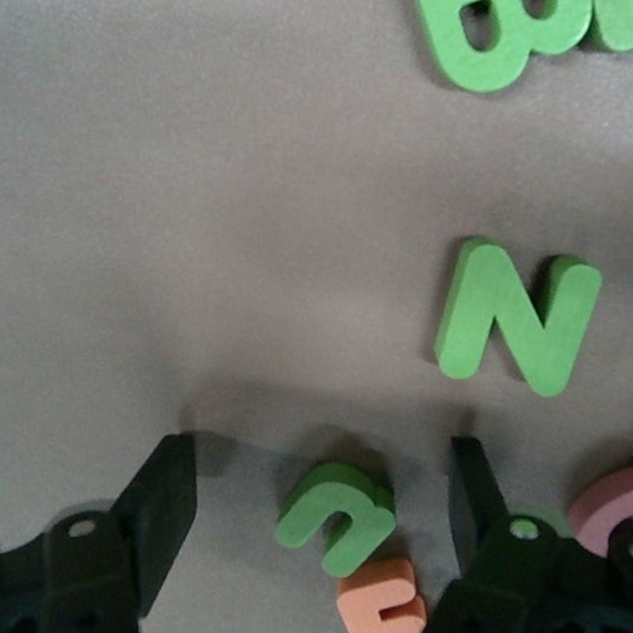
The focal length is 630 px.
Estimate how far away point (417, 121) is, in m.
0.133
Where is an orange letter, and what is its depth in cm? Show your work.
Location: (379, 602)
Endpoints: (337, 594), (420, 594)
Span in pixels = 420 − 337 = 83 px
Physical span ≈ 2.1 cm
Depth = focal length × physical span ÷ span in pixels = 630 × 2.1 ÷ 83 = 15.9 cm
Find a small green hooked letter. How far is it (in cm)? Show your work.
Location: (332, 506)
Endpoints: (293, 488), (380, 546)
Span in pixels = √((380 − 293)² + (546 − 488)²) = 105 px
Physical span ≈ 2.6 cm
Depth = focal length × physical span ÷ span in pixels = 630 × 2.6 ÷ 105 = 15.6 cm
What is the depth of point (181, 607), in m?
0.169
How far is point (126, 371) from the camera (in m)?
0.149
